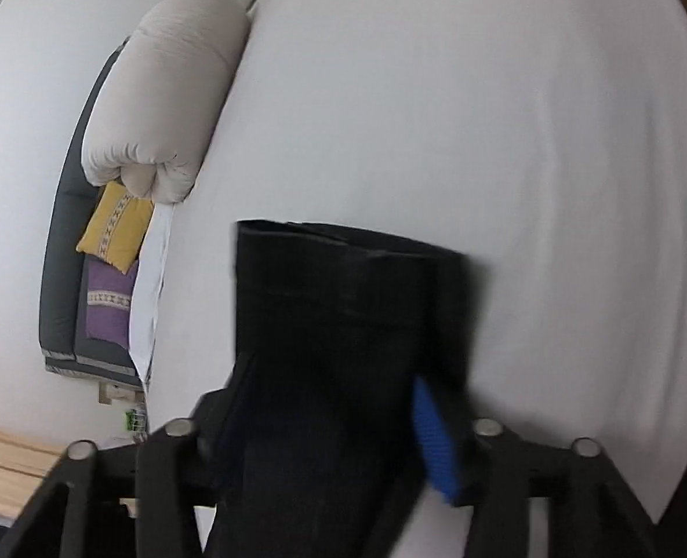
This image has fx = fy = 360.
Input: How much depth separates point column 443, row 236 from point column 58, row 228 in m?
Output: 1.264 metres
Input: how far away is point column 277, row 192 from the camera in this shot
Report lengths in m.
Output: 0.361 metres
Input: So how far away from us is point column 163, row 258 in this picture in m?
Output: 1.306 metres
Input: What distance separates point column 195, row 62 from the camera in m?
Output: 0.714 metres
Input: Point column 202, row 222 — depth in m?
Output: 0.714 metres
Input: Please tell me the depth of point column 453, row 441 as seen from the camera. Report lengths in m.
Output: 0.077 metres
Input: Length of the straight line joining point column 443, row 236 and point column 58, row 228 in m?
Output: 2.009 metres
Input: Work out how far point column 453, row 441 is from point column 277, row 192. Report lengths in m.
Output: 0.326 metres
